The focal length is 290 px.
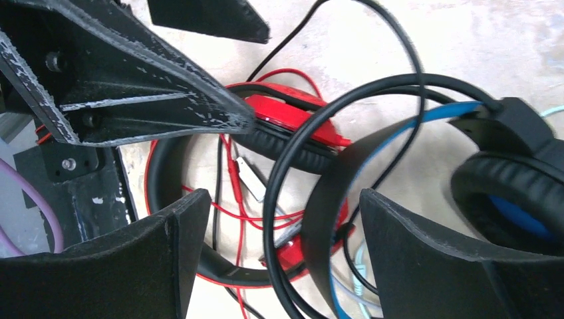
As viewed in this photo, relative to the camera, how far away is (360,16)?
0.26 m

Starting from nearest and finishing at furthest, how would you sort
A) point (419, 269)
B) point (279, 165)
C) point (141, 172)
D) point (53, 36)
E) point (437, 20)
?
point (419, 269) < point (53, 36) < point (279, 165) < point (437, 20) < point (141, 172)

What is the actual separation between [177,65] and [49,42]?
4.4 cm

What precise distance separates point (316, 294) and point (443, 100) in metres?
0.20

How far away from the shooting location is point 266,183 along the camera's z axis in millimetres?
285

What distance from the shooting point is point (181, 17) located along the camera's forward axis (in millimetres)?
184

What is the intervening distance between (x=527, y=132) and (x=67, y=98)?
231 millimetres

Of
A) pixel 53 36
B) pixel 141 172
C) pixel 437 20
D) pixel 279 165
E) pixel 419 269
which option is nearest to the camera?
pixel 419 269

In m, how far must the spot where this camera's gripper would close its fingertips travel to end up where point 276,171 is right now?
0.01

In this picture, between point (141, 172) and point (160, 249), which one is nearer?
point (160, 249)

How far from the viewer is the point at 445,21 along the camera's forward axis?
248 millimetres

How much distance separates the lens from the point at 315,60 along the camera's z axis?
27.1cm

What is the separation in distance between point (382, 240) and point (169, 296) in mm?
81

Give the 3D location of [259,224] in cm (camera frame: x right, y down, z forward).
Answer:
(-2.8, 6.0, 28.7)

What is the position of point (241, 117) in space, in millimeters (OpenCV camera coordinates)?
(-22, -22, 137)

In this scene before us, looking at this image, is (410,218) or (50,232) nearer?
(410,218)

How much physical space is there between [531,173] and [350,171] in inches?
4.13

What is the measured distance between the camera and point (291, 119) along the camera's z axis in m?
0.19

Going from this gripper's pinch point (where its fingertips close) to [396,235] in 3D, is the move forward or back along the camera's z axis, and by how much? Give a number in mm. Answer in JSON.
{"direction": "back", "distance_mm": 50}

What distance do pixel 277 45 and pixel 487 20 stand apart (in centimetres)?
18.3

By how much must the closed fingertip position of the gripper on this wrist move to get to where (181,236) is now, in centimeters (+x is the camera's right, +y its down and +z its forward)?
(-3.8, 1.2, -4.3)

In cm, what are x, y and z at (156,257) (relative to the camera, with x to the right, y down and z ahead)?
(-4.0, 2.9, 8.8)

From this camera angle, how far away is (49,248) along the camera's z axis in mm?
333

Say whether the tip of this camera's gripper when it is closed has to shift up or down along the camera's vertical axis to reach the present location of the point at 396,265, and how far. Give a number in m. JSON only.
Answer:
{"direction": "down", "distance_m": 0.020}

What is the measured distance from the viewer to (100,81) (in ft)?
0.39

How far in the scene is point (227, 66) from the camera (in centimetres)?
29.0
